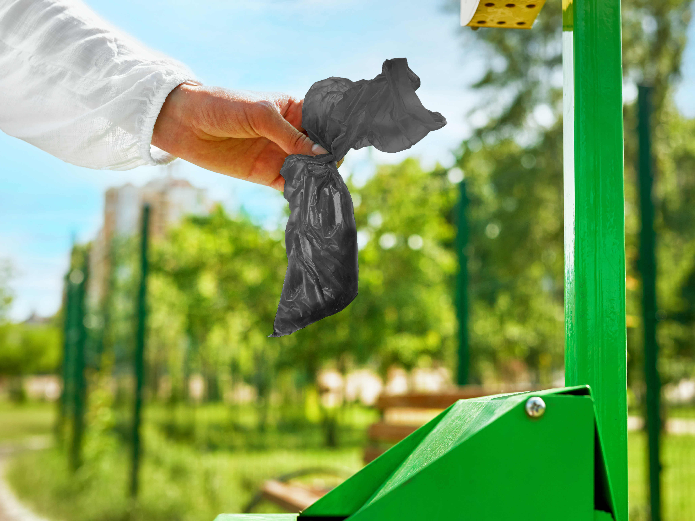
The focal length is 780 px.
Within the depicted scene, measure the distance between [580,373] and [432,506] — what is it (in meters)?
0.36

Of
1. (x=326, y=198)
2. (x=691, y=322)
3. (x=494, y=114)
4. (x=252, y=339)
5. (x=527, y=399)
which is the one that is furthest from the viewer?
(x=494, y=114)

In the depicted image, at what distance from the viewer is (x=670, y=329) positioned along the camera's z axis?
6.07 meters

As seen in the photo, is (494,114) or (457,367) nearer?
(457,367)

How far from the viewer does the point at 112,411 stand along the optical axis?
743 cm

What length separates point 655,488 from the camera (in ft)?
9.71

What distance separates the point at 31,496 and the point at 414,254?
14.1 ft

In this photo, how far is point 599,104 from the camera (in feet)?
3.22

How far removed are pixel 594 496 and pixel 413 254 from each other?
7.31 meters

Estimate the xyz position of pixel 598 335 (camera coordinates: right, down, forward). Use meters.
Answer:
(0.32, 0.10, 0.98)

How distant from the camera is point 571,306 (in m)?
1.02

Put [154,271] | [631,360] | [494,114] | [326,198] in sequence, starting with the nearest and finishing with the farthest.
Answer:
1. [326,198]
2. [631,360]
3. [154,271]
4. [494,114]

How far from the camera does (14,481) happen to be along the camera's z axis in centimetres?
873

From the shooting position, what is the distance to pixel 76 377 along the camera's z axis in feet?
28.2

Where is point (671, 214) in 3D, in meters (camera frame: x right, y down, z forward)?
(2.39, -0.34, 5.52)

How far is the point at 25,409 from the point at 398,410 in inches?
900

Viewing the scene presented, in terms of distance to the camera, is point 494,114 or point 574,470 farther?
point 494,114

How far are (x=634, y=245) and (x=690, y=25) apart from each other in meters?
3.71

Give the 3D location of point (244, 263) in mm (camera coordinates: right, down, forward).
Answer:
(-1040, 24, 8098)

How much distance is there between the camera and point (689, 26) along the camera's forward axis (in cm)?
877

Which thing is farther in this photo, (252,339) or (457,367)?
(252,339)

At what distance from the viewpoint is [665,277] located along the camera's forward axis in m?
6.55

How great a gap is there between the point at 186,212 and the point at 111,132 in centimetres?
820
